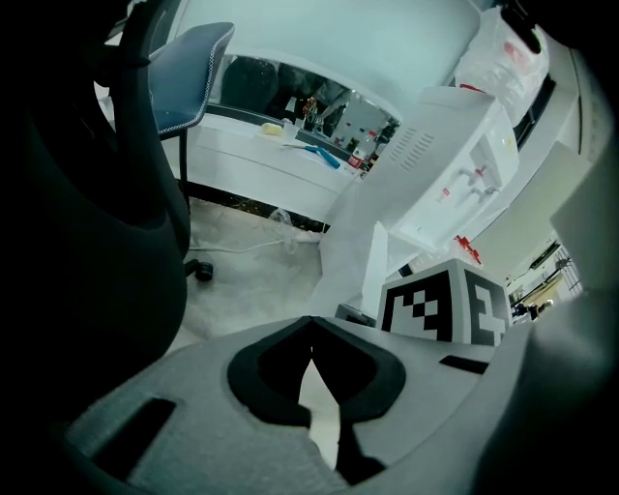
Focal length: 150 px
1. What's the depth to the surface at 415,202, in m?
0.300
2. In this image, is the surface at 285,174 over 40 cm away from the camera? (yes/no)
yes
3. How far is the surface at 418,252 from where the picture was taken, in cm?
52.3
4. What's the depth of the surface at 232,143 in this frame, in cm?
48.3
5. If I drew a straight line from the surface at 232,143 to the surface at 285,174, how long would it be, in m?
0.260
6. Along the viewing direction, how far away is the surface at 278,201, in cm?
70.2
